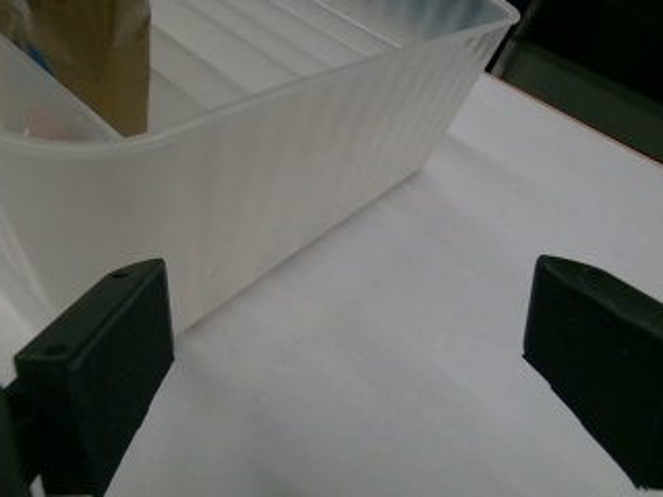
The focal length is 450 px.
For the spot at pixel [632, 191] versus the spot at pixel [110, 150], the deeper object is the spot at pixel [632, 191].
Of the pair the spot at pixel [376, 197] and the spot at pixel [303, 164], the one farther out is the spot at pixel [376, 197].
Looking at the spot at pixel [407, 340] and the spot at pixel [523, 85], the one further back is the spot at pixel [523, 85].
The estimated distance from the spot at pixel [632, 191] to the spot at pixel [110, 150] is 0.37 m.
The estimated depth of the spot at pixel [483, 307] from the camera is 0.22 m.
